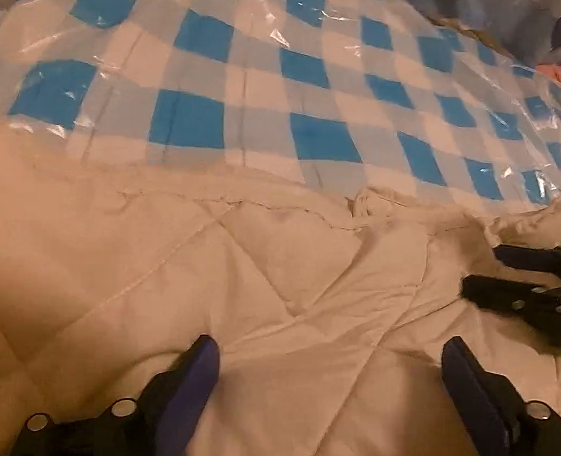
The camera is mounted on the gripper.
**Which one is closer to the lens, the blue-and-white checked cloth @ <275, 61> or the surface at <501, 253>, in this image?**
surface at <501, 253>

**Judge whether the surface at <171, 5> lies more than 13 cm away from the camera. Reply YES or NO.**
YES.

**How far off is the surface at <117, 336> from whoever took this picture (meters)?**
0.11

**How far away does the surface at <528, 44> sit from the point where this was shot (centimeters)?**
70

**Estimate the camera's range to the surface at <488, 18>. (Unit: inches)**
26

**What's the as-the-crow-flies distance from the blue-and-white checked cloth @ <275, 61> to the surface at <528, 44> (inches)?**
36

